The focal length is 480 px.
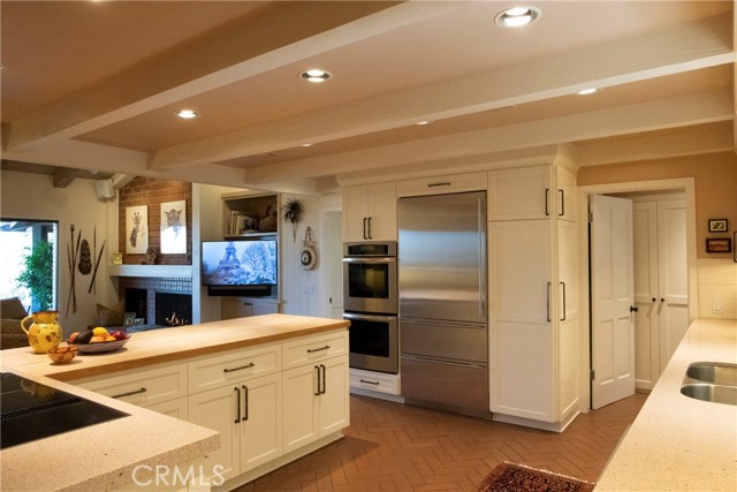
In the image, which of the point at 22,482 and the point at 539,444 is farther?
the point at 539,444

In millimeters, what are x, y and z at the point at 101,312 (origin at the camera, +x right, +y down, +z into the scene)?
(-4355, 1091, 7871)

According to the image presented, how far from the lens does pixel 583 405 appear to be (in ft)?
14.2

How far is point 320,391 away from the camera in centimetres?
341

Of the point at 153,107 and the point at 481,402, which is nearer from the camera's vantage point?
the point at 153,107

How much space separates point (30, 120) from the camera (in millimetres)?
3119

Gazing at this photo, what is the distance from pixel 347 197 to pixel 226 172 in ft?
4.08

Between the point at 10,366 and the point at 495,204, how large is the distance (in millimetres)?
3372

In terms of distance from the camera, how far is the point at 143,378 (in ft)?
7.80

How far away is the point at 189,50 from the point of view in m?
2.11

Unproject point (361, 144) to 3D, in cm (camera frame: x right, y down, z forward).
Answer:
(-6, -86, 411)

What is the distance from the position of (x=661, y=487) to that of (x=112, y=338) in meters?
2.44

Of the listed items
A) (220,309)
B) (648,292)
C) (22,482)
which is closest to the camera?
(22,482)

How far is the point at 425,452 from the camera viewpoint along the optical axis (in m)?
3.49

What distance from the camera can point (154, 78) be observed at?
7.48 ft

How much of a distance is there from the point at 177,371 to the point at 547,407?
280 centimetres

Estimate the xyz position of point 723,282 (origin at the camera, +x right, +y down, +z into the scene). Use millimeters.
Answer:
(2707, 281, 3672)

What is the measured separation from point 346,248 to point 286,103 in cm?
224

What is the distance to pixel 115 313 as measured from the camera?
311 inches

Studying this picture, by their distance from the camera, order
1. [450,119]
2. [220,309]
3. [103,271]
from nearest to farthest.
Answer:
[450,119] → [220,309] → [103,271]

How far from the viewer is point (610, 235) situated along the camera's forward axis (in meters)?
4.50

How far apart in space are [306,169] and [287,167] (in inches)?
9.3

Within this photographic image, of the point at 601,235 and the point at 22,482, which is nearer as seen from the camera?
the point at 22,482
